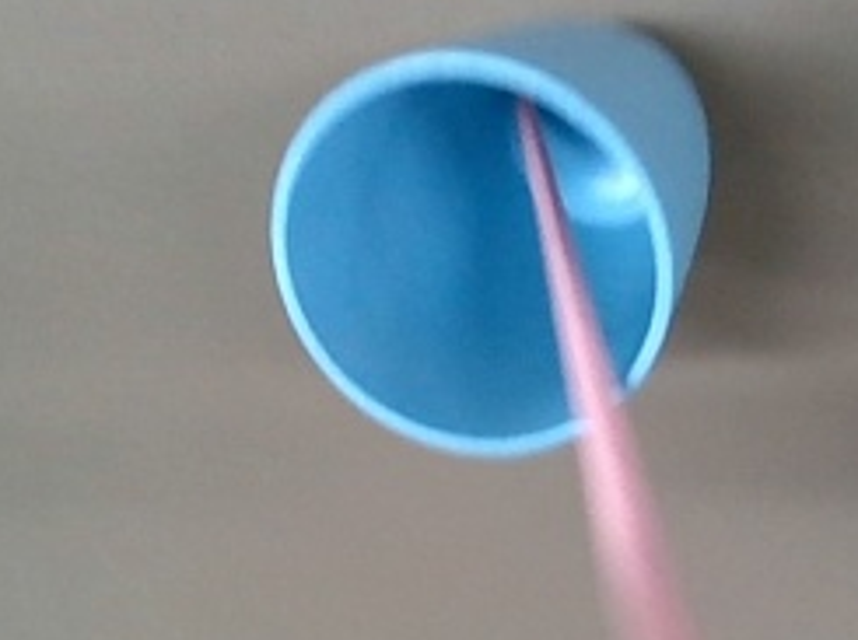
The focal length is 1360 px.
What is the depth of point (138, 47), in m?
0.376
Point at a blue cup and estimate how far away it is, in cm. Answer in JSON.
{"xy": [411, 271], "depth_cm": 31.3}
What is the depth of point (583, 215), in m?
0.357
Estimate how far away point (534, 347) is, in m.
0.319
